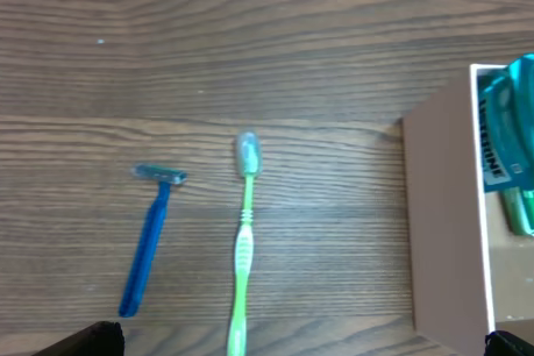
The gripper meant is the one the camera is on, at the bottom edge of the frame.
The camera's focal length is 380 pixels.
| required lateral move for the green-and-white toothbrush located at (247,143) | left |
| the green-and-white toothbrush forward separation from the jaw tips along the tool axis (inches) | 8.2 |
